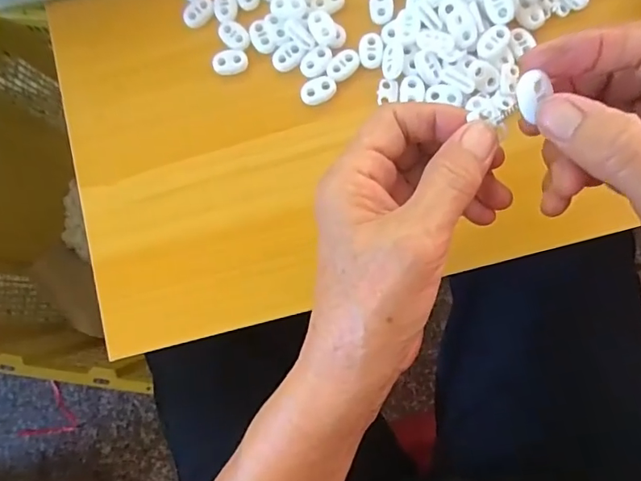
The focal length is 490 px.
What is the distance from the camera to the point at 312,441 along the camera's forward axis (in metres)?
0.21

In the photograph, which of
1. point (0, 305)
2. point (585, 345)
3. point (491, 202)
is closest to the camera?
point (491, 202)

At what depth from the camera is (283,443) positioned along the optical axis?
21.1cm

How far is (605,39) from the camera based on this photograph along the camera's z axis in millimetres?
188

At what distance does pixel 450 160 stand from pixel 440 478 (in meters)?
0.30

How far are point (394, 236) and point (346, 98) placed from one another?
0.486 ft

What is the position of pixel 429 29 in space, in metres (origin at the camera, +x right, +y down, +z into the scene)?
(0.067, -0.129, 0.301)

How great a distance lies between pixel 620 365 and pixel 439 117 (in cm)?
24.7

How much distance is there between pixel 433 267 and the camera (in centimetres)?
19.1

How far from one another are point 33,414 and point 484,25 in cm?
89.7

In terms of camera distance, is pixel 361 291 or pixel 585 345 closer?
pixel 361 291

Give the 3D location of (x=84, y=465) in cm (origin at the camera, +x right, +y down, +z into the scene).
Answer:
(-39.3, 37.4, 81.7)

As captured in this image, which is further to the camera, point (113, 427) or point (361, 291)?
point (113, 427)

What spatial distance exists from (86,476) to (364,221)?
83.5cm

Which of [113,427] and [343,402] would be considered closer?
[343,402]

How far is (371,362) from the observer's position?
0.656 ft

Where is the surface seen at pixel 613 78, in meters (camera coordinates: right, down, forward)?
(0.126, -0.070, 0.211)

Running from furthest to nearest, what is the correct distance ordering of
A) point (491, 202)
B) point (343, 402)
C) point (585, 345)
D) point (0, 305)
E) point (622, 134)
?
point (0, 305), point (585, 345), point (491, 202), point (343, 402), point (622, 134)

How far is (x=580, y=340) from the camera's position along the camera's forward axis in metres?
0.35

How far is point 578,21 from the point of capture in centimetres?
30.7

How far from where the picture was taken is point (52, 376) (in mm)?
593

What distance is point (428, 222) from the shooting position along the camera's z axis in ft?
0.62

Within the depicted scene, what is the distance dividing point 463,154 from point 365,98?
4.83 inches
